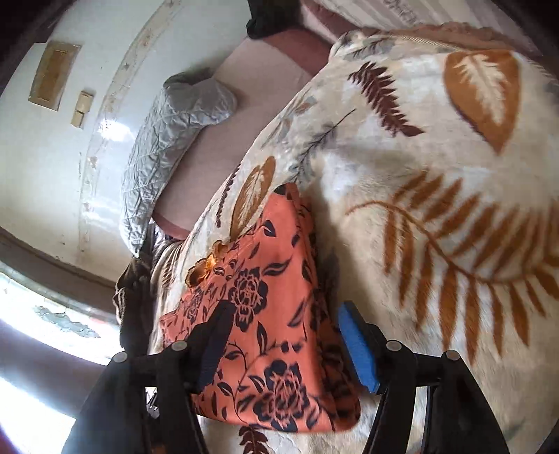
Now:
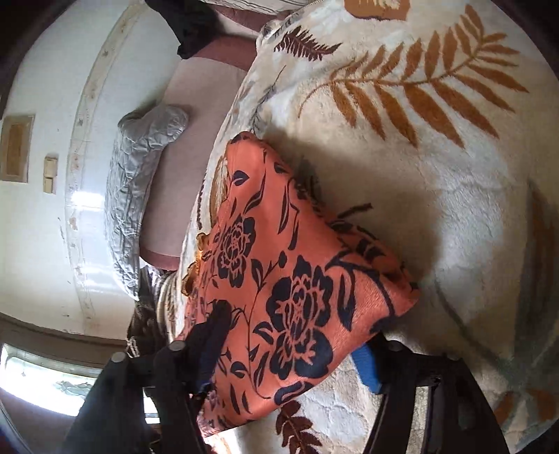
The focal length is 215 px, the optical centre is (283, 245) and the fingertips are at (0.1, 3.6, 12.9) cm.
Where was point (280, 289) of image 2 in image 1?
[277, 366]
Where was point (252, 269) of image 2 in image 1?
[258, 331]
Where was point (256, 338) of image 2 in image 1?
[248, 381]
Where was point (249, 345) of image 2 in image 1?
[241, 381]
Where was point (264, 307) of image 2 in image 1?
[263, 369]
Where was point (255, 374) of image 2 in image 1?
[239, 402]
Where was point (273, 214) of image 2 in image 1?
[287, 305]
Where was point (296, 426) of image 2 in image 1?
[255, 437]
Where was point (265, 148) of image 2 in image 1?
[300, 231]
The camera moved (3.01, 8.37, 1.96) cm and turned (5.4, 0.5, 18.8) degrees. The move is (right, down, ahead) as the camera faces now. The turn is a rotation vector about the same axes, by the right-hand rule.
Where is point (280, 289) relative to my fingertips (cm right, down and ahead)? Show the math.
Same point in image 1: (277, 366)
Lens distortion: too large to triangulate
Depth ~ 13.0 cm
Right of the camera = (x - centre x) * depth / focal length = (280 - 283) * 13.0 / 215 = -0.2 cm
Down from the camera = (y - centre y) * depth / focal length = (289 - 245) * 13.0 / 215 = 2.7 cm
From the fingertips = (right, down, depth) - fingertips = (-0.2, 2.7, 13.0) - (0.1, 3.6, 12.9) = (-0.3, -0.9, 0.1) cm
Between the fingers? yes
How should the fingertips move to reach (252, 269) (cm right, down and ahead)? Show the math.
Same point in image 1: (258, 331)
Lens distortion: small
Without the rotation = (258, 331) rotated by (-5.4, -0.5, -18.8) degrees = (289, 359)
Disparity in y = 359 - 269 = 90 px
Pixels from centre = 359 - 245 = 114 px
Depth = (focal length * move down - pixels from centre * move ahead) / disparity = (215 * 8.37 - 114 * 1.96) / 90 = (1799.55 - 223.44) / 90 = 1576.11 / 90 = 17.5 cm
Right of the camera = (x - centre x) * depth / focal length = (252 - 283) * 17.5 / 215 = -2.5 cm
Down from the camera = (y - centre y) * depth / focal length = (269 - 245) * 17.5 / 215 = 2.0 cm
From the fingertips = (right, down, depth) - fingertips = (-2.5, 2.0, 17.5) - (0.1, 3.6, 12.9) = (-2.6, -1.6, 4.6) cm
Between the fingers? no
